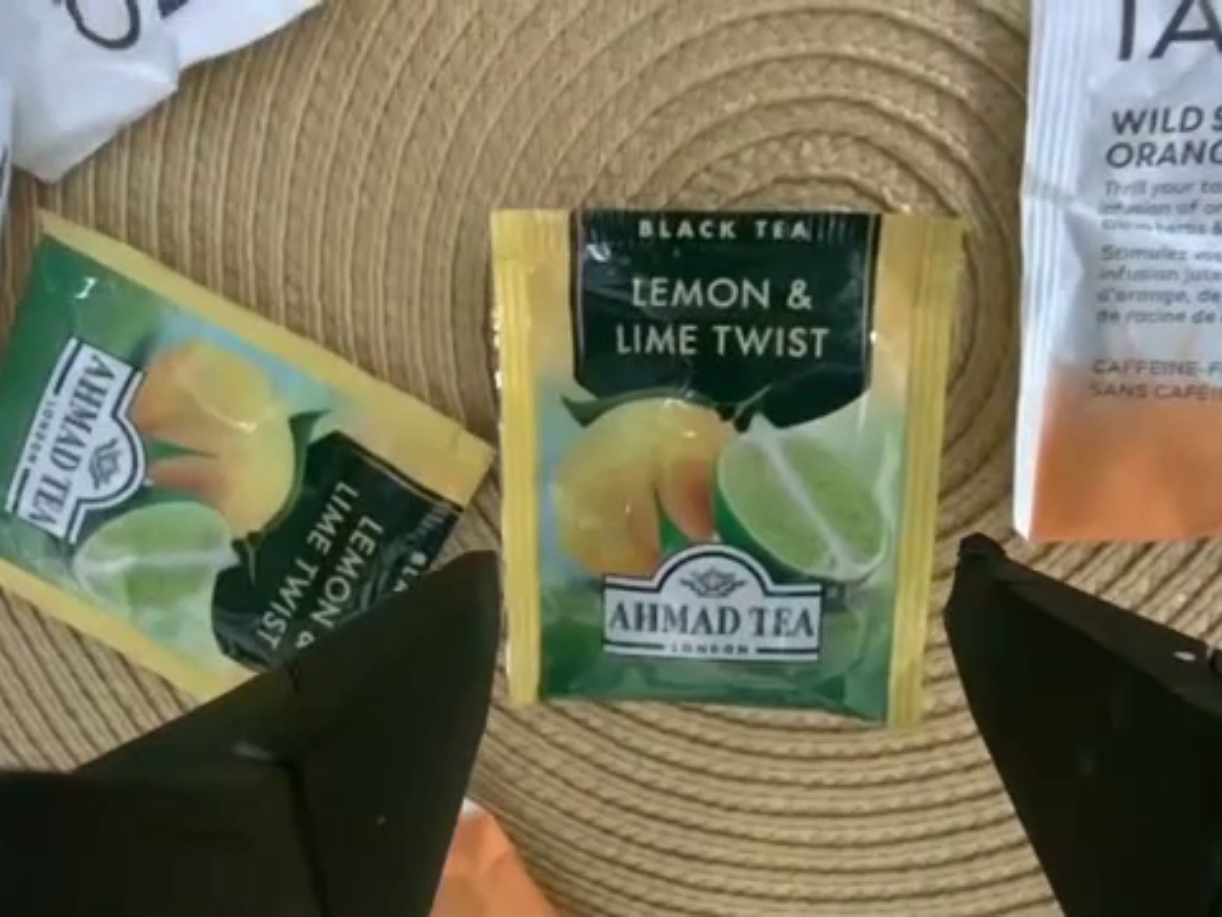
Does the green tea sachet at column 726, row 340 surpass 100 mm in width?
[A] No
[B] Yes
[A] No

